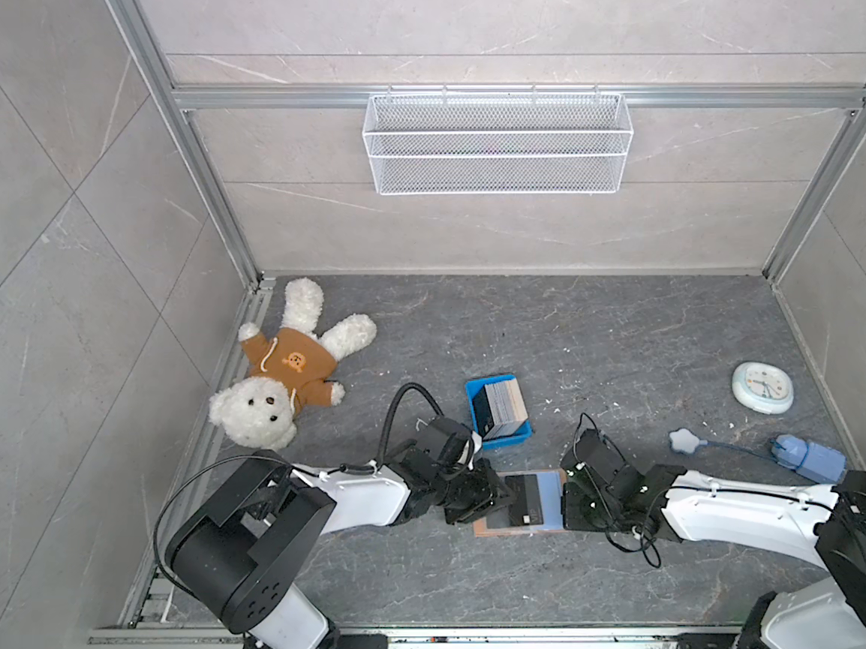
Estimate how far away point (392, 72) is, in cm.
91.8
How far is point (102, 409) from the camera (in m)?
0.796
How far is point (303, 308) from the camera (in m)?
1.030
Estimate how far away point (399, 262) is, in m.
1.255
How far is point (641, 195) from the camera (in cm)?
110.9
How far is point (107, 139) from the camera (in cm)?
80.8
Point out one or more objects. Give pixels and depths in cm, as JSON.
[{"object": "white teddy bear brown shirt", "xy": [290, 366], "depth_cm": 97.4}]
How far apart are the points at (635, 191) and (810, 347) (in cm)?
50.5
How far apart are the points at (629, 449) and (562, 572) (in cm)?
24.7
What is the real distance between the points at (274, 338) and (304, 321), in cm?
6.7
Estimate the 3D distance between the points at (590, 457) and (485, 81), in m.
0.638
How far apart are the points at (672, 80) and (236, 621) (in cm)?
96.9
